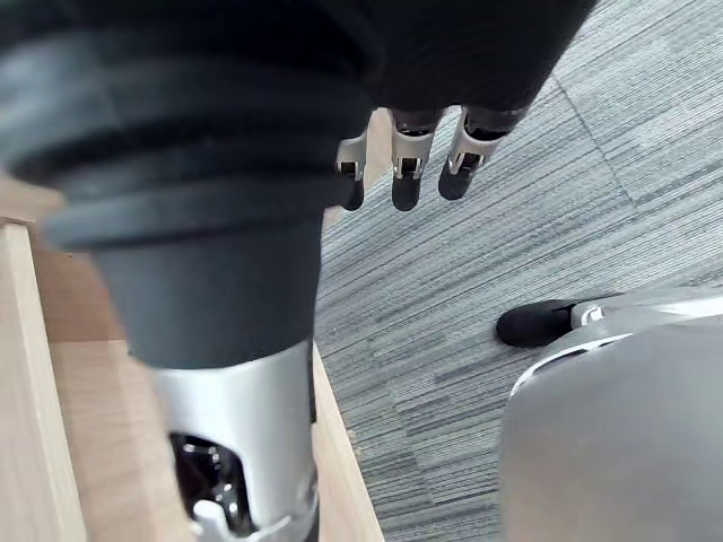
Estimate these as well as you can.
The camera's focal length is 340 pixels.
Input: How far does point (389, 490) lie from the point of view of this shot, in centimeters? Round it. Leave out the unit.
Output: 63
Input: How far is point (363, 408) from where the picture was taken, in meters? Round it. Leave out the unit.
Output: 0.67
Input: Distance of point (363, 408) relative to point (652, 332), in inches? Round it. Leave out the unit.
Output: 24
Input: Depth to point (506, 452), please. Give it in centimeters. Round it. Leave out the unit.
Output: 13
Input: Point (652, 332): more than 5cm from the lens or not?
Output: yes
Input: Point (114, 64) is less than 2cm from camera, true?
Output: no
